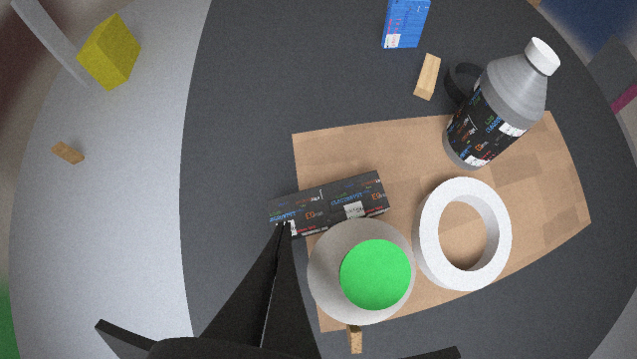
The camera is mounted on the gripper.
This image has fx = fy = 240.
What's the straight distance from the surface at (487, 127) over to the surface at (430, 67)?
14.9 cm
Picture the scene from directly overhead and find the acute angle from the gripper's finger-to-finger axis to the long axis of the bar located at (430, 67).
63 deg
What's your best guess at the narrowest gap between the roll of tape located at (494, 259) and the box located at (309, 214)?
3.2 cm
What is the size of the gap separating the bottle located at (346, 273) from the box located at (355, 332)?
1.4 cm
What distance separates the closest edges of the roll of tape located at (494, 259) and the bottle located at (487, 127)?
2.1 cm
